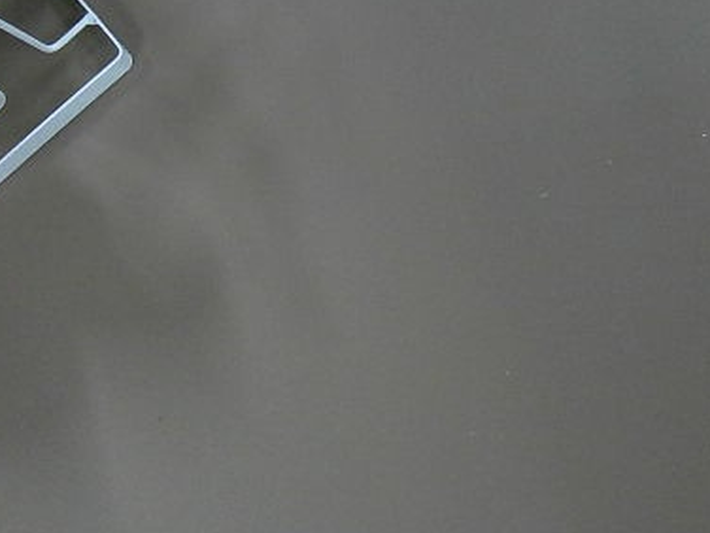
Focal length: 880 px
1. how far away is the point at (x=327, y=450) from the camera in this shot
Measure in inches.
15.4 inches
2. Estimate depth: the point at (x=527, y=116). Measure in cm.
39.9 centimeters
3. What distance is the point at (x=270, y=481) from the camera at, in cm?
39.3 centimeters
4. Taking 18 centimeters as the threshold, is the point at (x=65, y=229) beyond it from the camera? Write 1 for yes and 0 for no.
1
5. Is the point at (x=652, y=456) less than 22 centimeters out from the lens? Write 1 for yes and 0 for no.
0
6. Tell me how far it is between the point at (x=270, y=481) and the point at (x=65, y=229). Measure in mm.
153 millimeters
